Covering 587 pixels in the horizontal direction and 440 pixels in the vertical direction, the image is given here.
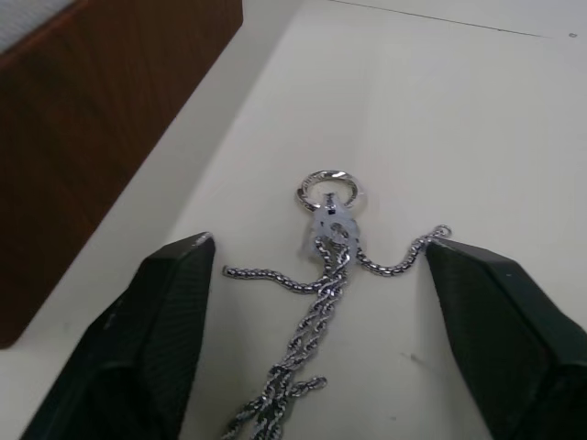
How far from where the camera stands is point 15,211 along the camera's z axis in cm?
7.7

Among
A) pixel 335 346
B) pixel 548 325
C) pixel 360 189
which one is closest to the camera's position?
pixel 548 325

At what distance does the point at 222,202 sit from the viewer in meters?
0.11

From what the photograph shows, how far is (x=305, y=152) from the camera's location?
12.6 cm

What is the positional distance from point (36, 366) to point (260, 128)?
0.10 meters

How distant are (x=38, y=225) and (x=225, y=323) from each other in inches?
1.98

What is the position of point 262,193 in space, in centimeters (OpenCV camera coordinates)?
(-1.0, -0.8, 11.5)

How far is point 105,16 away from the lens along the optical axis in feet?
0.29

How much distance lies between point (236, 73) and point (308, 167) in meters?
0.06

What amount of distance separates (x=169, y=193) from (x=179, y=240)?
0.02 m

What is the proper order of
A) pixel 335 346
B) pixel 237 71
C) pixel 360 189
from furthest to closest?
pixel 237 71 > pixel 360 189 > pixel 335 346

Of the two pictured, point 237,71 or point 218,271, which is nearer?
point 218,271

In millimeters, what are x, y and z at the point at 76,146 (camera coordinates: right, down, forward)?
(-55, -19, 90)

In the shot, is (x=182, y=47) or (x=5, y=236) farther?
(x=182, y=47)

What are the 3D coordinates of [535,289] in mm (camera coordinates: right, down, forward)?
(48, 14, 69)

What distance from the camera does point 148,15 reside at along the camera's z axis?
104mm

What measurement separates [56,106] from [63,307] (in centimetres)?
5.0

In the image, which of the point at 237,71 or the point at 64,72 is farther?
the point at 237,71

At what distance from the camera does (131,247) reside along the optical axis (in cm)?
10.3

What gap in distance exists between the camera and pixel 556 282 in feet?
0.32

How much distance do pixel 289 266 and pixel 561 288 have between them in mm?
75

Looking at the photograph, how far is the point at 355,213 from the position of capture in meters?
0.11

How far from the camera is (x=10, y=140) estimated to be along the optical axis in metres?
0.07
